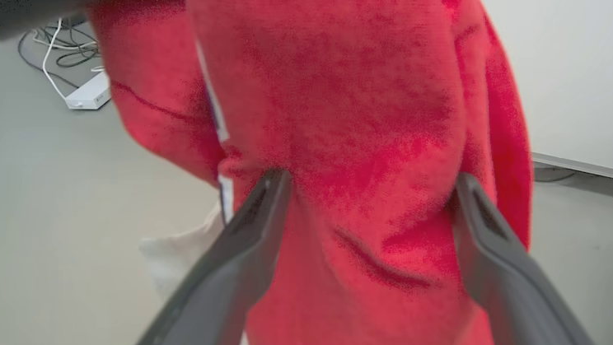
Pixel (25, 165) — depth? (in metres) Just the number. 1.042
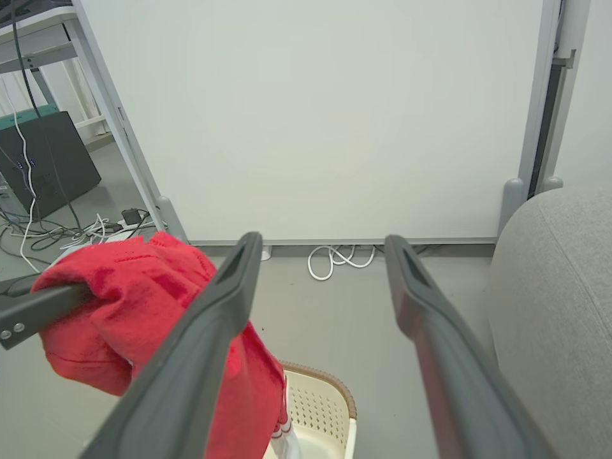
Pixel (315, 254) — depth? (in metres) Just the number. 0.977
